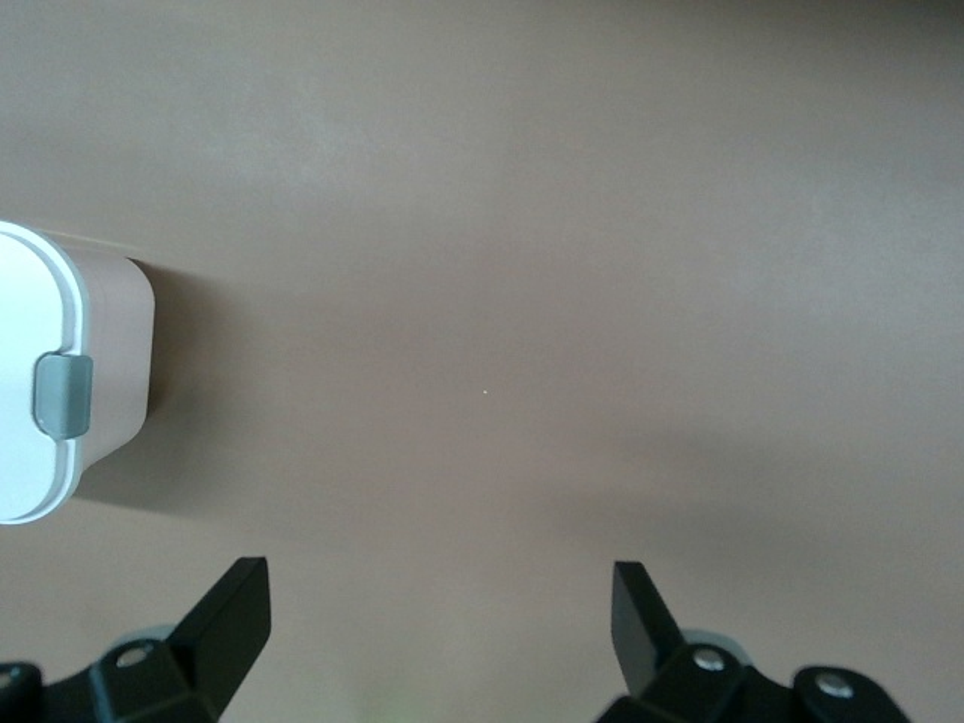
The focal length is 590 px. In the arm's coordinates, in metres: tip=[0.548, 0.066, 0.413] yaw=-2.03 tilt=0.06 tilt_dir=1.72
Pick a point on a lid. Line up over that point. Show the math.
Lid: pixel (45, 368)
Going straight down, the gripper lands at: (490, 361)
Gap right in the image: about -0.327 m
Gap up in the image: about 0.021 m
Image right, in the arm's axes = (cos(yaw), sin(yaw)) = (cos(-2.03), sin(-2.03)) = (-0.443, -0.896)
Image up, in the arm's axes = (-sin(yaw), cos(yaw)) = (0.896, -0.443)
Move = gap right * image right + gap up * image up = -0.327 * (-0.443, -0.896) + 0.021 * (0.896, -0.443) = (0.164, 0.284) m
New position = tip + move = (0.548, 0.066) + (0.164, 0.284) = (0.712, 0.350) m
Distance to move = sqrt(0.164^2 + 0.284^2) = 0.328 m
Already lined up (within 0.02 m)? 0.328 >= 0.02, so no
